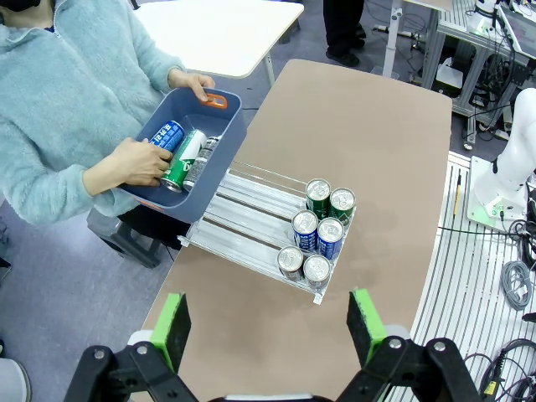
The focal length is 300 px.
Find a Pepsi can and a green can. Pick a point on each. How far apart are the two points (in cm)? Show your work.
Pepsi can: pixel (330, 228), depth ~ 57.2 cm
Green can: pixel (316, 190), depth ~ 61.3 cm
Difference in the image plane ~ 7.7 cm
Depth difference = 61.3 - 57.2 = 4.1 cm
Straight-line distance = sqrt(difference in the image plane**2 + depth difference**2) = sqrt(7.7**2 + 4.1**2) = 8.7 cm
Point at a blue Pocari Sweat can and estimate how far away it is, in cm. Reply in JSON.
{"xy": [170, 136], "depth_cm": 61.2}
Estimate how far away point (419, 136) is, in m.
0.80
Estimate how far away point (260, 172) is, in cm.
81.6
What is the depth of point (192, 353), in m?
0.63
